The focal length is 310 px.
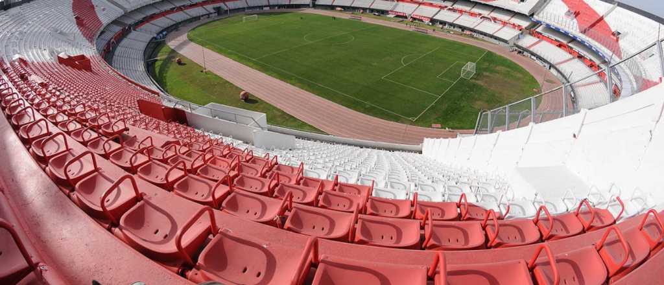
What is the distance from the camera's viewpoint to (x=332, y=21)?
5212 centimetres

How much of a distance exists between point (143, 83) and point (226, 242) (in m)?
31.3

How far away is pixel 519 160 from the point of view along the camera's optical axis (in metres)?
9.02

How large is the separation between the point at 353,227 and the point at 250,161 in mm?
5140

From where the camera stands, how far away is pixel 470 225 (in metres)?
4.41

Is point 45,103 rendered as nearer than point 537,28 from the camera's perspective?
Yes

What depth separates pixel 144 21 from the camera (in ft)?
149

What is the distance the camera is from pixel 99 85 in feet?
61.1

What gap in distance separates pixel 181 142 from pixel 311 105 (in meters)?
19.4

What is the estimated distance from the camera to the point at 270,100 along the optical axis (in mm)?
28109

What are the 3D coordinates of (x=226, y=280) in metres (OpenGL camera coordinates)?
(-0.95, -1.25, -2.82)

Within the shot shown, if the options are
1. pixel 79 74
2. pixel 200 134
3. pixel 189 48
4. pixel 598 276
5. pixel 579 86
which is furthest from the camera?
pixel 189 48

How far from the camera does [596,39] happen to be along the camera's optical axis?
3556cm

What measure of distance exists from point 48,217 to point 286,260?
8.92 ft

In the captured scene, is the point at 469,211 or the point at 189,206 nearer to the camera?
the point at 189,206

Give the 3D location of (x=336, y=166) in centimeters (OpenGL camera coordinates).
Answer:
(14, -80, -1056)

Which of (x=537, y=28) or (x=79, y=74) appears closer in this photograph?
(x=79, y=74)

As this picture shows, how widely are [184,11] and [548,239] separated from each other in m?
58.7

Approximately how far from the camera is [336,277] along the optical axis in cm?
281

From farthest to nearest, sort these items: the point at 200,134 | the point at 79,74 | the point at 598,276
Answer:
the point at 79,74, the point at 200,134, the point at 598,276

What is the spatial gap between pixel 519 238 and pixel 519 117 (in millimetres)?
7442

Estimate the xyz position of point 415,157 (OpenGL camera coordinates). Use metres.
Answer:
(4.39, -0.80, -16.53)

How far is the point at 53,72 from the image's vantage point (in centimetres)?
1830
